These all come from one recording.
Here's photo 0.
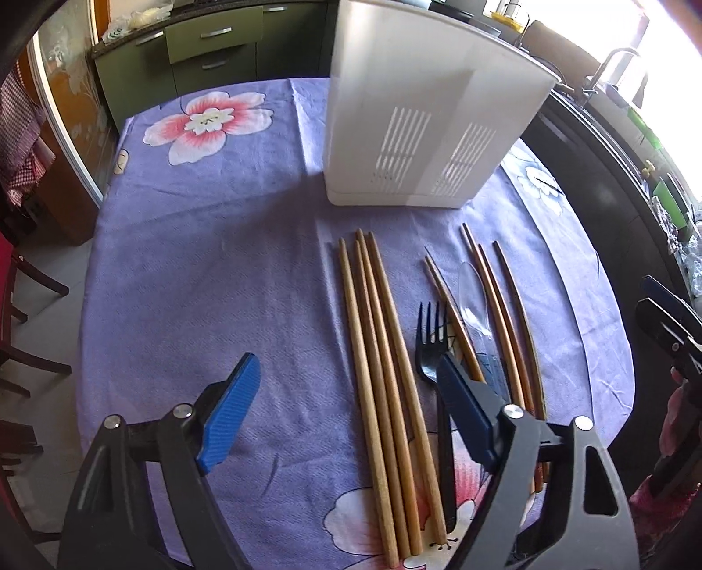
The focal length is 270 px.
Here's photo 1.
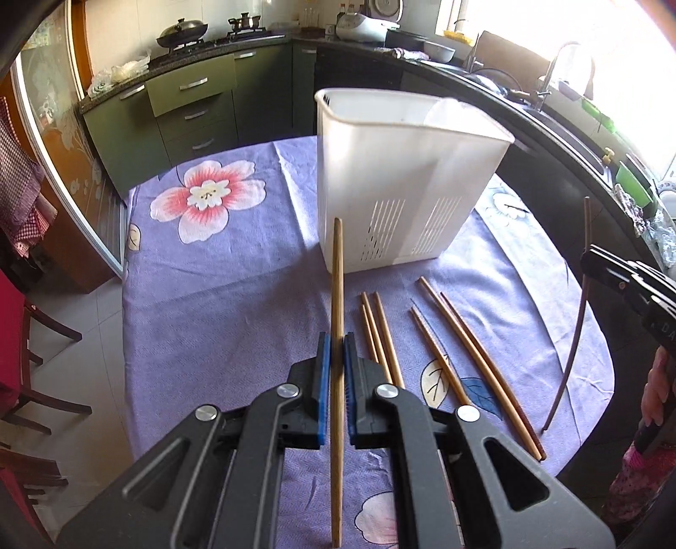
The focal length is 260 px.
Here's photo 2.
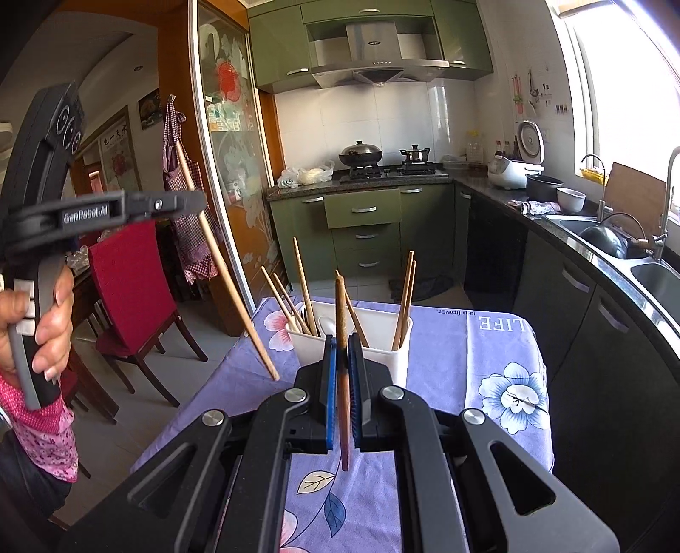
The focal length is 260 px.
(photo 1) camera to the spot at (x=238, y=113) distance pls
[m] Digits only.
1.279
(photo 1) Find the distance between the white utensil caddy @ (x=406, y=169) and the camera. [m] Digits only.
0.151
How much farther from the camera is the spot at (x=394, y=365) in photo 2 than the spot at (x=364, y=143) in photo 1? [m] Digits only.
0.130
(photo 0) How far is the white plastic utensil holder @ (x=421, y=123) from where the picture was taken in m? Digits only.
0.137
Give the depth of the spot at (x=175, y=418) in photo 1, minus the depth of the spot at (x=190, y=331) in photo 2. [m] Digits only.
-1.621
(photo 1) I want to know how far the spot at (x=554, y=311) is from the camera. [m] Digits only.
0.247
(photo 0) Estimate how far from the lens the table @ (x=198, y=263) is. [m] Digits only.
0.171
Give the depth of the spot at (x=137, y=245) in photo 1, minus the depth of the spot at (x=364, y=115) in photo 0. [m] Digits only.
0.124
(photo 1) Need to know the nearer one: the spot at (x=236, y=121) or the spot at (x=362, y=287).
spot at (x=362, y=287)
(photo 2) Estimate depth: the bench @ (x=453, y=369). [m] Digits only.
0.392
